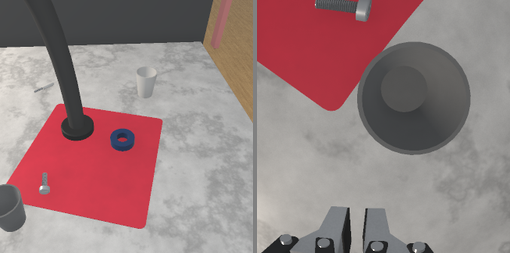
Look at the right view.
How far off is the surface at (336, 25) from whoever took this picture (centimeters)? ~19.8 cm.
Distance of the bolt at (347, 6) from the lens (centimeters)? ~17.8 cm.
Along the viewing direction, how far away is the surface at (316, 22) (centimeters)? ~19.6 cm.
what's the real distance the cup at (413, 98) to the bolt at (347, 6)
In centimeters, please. ~10.4 cm.
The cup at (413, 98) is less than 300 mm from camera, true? Yep.
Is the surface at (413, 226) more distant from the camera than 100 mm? Yep.
